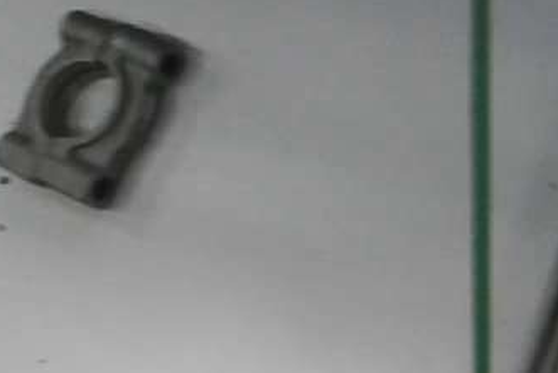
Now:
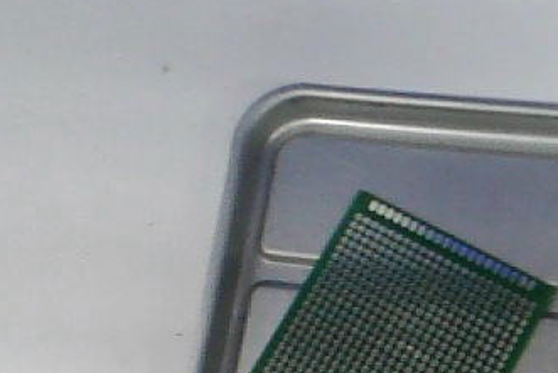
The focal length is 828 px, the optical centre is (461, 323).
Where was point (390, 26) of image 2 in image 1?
out of view
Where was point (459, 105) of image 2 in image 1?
out of view
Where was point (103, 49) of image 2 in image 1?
out of view
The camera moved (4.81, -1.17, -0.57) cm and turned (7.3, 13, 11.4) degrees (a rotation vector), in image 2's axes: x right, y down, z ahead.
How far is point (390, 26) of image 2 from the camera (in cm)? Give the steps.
In image 1: out of view, so can't triangulate
Depth ~ 24.5 cm
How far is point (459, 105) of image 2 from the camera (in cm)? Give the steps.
In image 1: out of view, so can't triangulate
Depth ~ 22.7 cm
